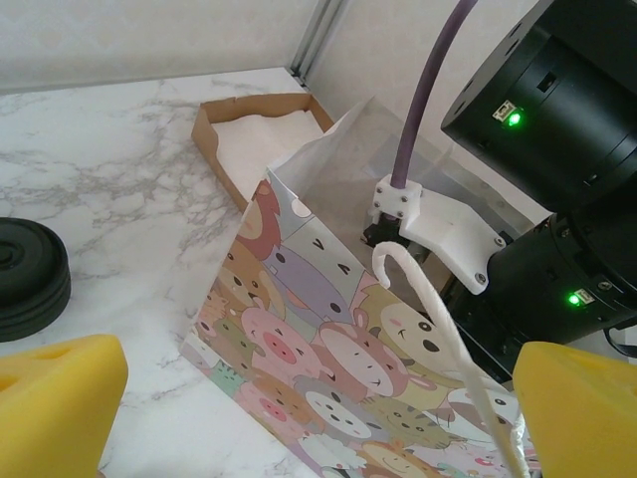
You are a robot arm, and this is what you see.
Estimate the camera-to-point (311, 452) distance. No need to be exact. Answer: 34 centimeters
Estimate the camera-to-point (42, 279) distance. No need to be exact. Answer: 30 centimeters
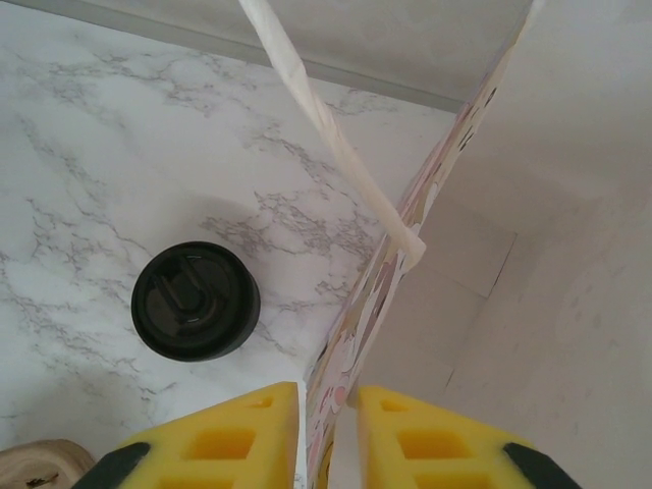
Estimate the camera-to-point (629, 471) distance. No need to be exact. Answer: 15 centimeters
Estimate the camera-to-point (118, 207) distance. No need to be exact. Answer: 36 centimeters
